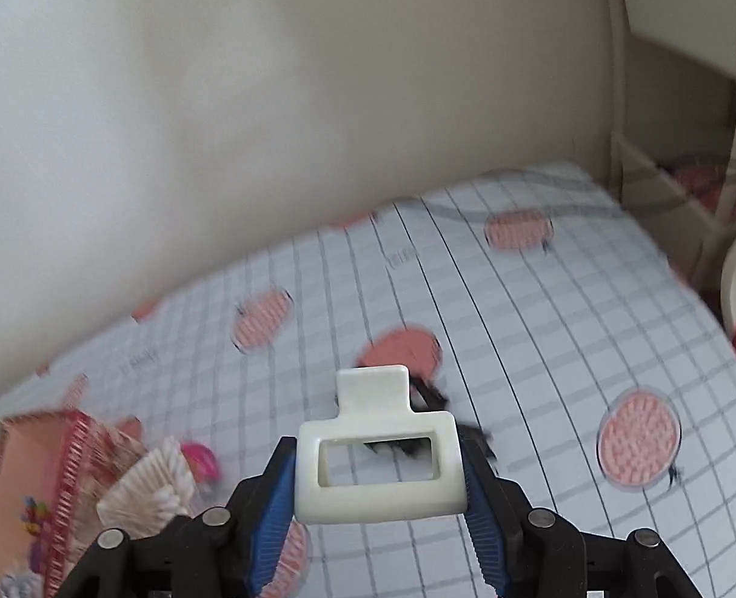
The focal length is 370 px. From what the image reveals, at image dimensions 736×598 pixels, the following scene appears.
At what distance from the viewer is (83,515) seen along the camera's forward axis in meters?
0.193

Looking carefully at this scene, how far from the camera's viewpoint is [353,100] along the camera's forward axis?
39.8cm

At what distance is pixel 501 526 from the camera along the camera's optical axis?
66mm

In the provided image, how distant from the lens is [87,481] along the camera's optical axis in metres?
0.213

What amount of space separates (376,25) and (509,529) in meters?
0.451

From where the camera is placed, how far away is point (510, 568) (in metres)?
0.056

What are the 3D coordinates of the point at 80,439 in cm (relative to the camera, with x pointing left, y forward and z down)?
(23.8, 22.3, 10.9)

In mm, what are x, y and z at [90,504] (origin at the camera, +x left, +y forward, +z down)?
(228, 205, 161)

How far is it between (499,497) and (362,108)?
17.12 inches

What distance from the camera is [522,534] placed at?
0.206 feet

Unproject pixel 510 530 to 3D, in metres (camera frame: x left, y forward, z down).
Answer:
(-0.031, 0.064, 0.049)

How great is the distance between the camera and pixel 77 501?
0.635 feet

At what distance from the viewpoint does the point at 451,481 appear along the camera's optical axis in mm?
93

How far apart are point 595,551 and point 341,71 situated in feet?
1.483

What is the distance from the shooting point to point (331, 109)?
40.1cm
